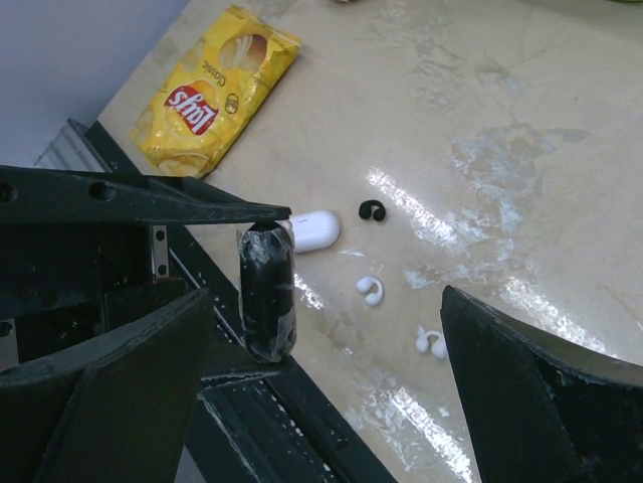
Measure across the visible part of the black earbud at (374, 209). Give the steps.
Real size ≈ 2.6 cm
Edge pixels: (359, 208), (385, 211)
Size in pixels = √((385 − 359)² + (211 − 208)²) = 26 px
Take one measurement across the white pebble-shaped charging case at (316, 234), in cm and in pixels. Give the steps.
Real size ≈ 4.0 cm
Edge pixels: (312, 211), (319, 250)
Size in pixels = √((319 − 312)² + (250 − 211)²) = 40 px
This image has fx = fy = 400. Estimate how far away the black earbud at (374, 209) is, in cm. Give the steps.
Distance from the camera = focal length × real size ÷ size in pixels = 400 × 2.6 ÷ 26 = 40.0 cm
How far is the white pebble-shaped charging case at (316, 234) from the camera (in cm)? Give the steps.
Distance from the camera = focal length × real size ÷ size in pixels = 400 × 4.0 ÷ 40 = 40.0 cm
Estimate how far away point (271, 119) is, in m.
0.48
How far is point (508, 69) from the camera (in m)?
0.38
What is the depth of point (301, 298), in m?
0.41
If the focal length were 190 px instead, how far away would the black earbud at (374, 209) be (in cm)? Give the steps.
Distance from the camera = focal length × real size ÷ size in pixels = 190 × 2.6 ÷ 26 = 19.0 cm
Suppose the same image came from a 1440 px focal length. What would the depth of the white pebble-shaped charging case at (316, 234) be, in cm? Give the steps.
Distance from the camera = focal length × real size ÷ size in pixels = 1440 × 4.0 ÷ 40 = 144.0 cm
